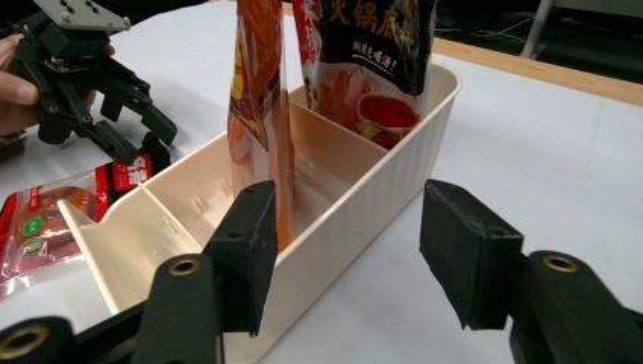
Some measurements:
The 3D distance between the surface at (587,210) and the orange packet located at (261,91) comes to 10 in.
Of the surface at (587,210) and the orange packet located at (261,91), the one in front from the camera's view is the orange packet located at (261,91).
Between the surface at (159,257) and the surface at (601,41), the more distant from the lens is the surface at (601,41).
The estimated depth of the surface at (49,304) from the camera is 9 in.
